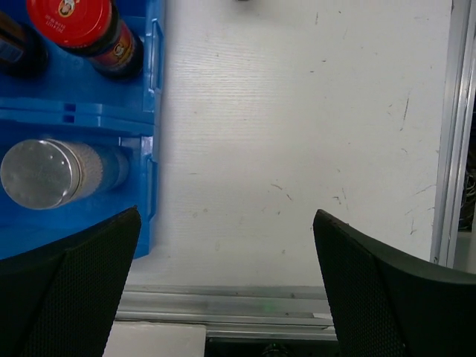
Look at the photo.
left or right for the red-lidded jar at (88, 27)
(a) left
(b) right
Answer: (a) left
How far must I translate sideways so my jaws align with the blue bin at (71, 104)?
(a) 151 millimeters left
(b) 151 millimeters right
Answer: (a) 151 millimeters left
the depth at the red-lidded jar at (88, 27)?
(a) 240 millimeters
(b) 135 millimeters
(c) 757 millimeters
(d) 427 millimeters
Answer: (a) 240 millimeters
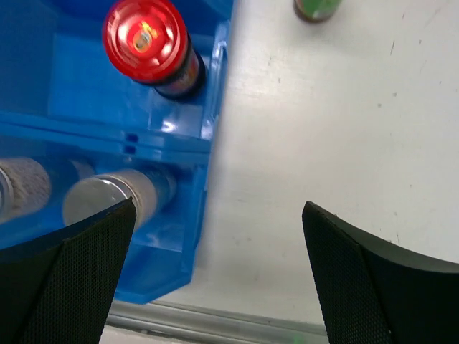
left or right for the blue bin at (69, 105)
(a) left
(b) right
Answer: (a) left
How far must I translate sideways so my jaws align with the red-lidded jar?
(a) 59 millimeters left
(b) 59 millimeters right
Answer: (a) 59 millimeters left
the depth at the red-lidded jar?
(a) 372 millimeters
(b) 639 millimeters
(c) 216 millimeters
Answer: (c) 216 millimeters
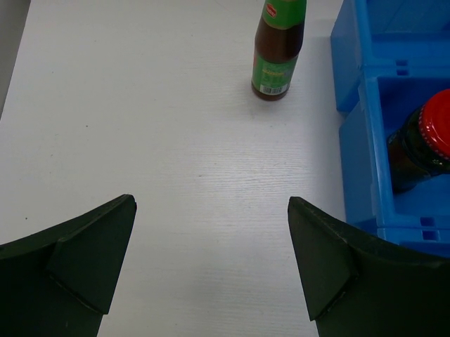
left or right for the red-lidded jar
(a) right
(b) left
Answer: (a) right
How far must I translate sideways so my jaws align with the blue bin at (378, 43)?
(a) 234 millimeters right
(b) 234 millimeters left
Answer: (a) 234 millimeters right
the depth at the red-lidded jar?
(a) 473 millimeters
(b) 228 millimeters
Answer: (b) 228 millimeters
